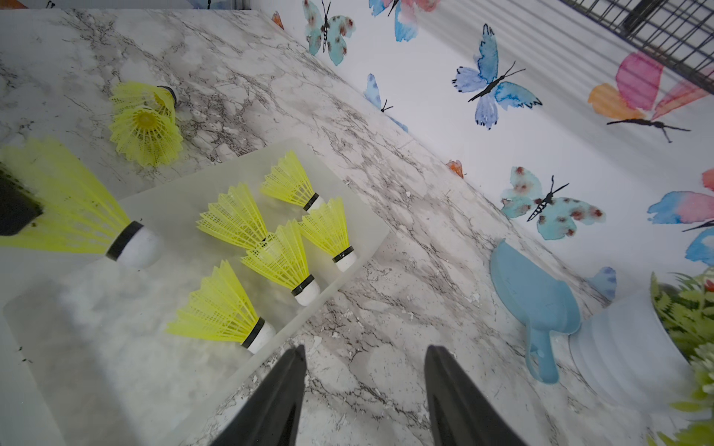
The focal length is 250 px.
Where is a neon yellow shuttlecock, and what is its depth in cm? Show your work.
Pixel: (279, 261)
Edge pixels: (266, 238), (316, 297)
Apparent span = √((316 - 266)² + (297 - 238)²) = 77 px
Actual span ≈ 7.1 cm
Depth = focal length · actual span / apparent span = 250 · 7.1 / 77 = 23.1 cm
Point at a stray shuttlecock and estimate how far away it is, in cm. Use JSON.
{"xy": [323, 226], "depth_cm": 26.8}
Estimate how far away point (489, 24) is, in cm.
37.3
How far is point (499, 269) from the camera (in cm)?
35.8
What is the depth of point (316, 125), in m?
0.438
